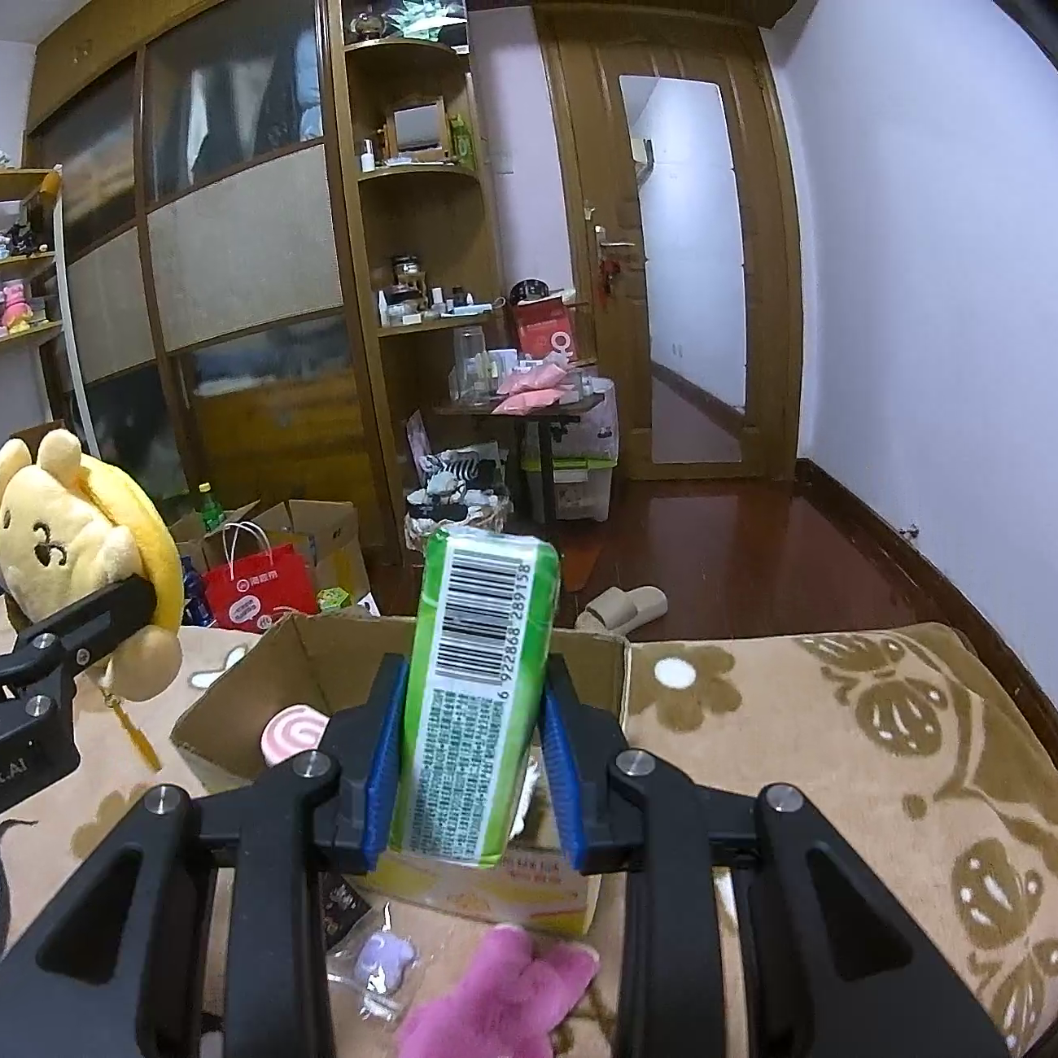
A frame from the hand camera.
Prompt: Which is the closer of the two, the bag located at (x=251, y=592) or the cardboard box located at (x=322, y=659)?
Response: The cardboard box sits closer.

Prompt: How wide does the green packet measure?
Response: Just about 27 mm.

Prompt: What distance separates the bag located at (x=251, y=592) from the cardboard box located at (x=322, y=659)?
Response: Looks like 724 mm.

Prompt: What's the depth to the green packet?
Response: It's roughly 99 mm from the lens.

